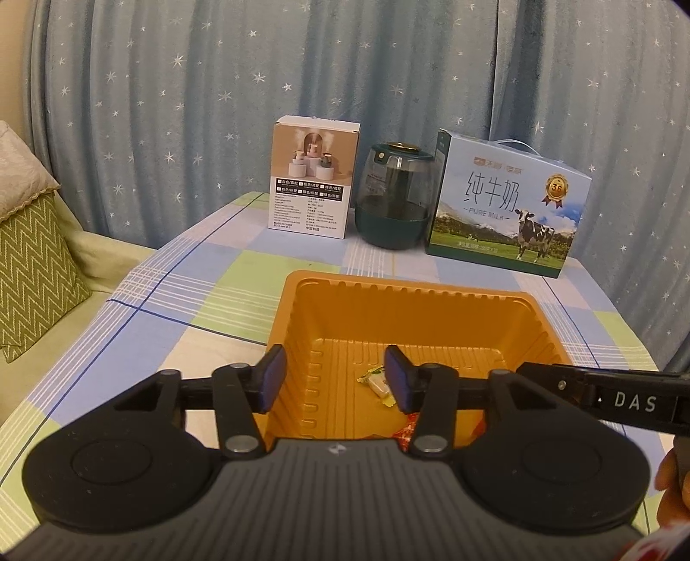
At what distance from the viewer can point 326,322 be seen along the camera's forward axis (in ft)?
1.059

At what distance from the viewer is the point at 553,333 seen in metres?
0.266

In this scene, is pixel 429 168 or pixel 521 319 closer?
pixel 521 319

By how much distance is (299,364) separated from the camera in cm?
26.8

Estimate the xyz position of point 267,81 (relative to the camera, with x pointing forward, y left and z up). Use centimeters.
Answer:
(61.5, 15.5, 42.5)

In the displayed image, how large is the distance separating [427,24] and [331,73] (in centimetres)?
24.5

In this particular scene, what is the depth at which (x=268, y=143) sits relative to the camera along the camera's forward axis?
68.9 cm

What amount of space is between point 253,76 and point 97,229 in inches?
31.95

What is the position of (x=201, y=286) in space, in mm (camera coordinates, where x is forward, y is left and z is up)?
(381, 171, -17)

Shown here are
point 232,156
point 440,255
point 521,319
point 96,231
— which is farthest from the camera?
point 96,231

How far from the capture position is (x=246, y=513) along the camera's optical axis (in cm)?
4.1

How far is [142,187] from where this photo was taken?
838 millimetres

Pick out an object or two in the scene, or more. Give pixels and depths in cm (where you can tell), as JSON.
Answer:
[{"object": "white box", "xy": [313, 177], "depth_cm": 48.9}, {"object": "yellow candy", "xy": [377, 382]}, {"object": "checked tablecloth", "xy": [181, 297], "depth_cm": 35.8}, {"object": "orange tray", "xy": [298, 319], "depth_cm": 28.3}]

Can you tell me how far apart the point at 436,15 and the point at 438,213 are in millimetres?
443

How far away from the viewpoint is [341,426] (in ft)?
0.801

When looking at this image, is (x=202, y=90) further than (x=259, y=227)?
Yes

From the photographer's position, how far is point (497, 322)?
0.318 metres

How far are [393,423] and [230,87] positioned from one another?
29.16 inches
